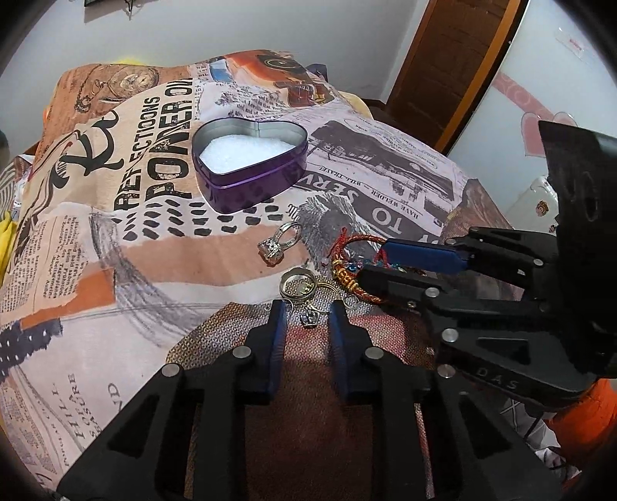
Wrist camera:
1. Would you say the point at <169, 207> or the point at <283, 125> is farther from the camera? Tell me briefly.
Probably the point at <283, 125>.
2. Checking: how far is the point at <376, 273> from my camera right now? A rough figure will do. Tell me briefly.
Maybe 5 inches.
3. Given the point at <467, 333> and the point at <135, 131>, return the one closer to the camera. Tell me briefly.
The closer one is the point at <467, 333>.
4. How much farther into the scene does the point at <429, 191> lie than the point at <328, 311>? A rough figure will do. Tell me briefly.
Depth difference is 3 inches.
